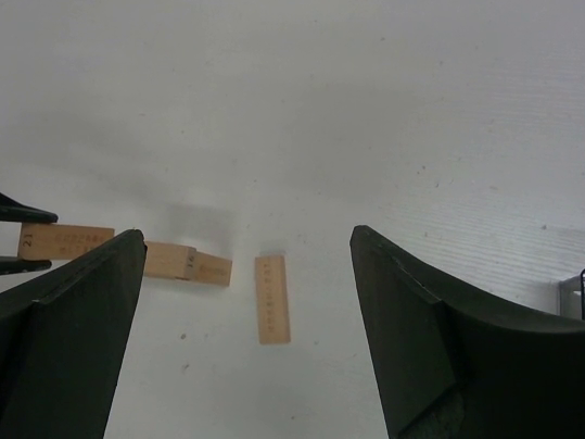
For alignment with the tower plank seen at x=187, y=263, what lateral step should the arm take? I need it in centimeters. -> 5.3 centimeters to the left or so.
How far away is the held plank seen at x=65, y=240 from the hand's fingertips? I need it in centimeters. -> Looks like 19.8 centimeters.
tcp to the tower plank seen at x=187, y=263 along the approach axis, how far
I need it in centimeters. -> It's 8.4 centimeters.
